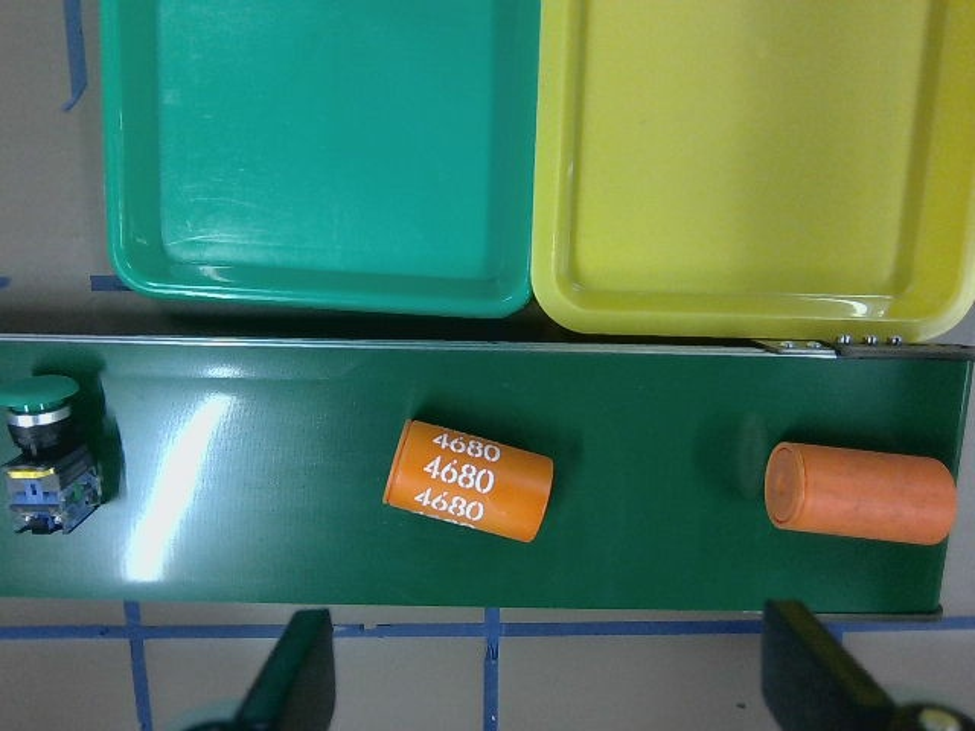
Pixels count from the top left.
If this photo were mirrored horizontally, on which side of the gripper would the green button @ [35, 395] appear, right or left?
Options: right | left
right
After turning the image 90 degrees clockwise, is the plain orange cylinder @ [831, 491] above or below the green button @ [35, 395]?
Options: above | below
below
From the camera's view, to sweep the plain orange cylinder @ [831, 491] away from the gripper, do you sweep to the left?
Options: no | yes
no
